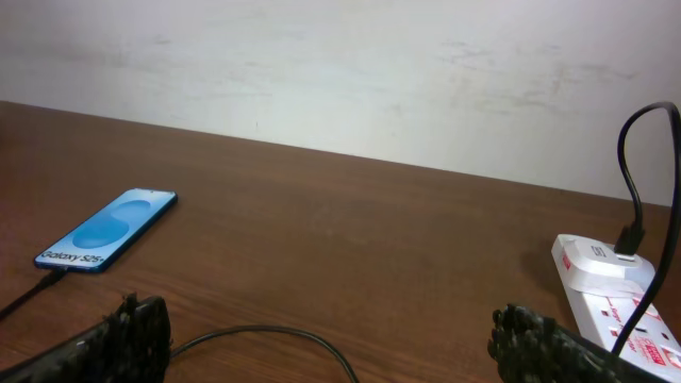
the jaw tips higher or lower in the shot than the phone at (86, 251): lower
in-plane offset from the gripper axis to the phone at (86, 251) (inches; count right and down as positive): -10.5, 5.4
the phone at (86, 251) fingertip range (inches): 14.8
